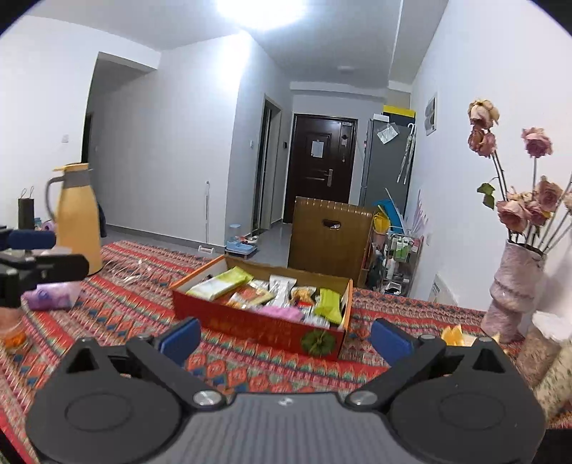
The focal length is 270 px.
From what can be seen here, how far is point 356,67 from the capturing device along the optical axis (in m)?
3.00

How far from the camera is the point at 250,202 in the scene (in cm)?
357.4

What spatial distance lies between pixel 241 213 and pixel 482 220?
9.392 ft

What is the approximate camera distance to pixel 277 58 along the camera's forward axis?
3025 millimetres

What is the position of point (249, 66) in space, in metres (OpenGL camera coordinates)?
(-0.452, 2.287, -2.548)

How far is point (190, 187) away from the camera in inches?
116.31

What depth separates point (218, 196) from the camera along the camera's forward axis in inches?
114.15

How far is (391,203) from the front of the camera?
2507 mm

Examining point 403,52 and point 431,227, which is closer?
point 431,227

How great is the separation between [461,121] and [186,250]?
2959 mm

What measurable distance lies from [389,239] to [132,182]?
3.32 metres

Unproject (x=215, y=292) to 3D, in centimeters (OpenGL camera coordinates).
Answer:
(-14.0, -6.8, -50.1)

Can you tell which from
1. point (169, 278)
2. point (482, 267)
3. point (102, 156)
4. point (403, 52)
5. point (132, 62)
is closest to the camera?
point (169, 278)

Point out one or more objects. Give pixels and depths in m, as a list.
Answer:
- whole yellow jug (77, 218): 0.533 m
- patterned cloth (118, 307): 0.484 m

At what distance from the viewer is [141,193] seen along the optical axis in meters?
3.17

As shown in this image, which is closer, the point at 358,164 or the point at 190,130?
the point at 190,130

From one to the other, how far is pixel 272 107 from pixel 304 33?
142.4cm

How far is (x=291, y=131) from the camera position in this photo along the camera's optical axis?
4.52 meters
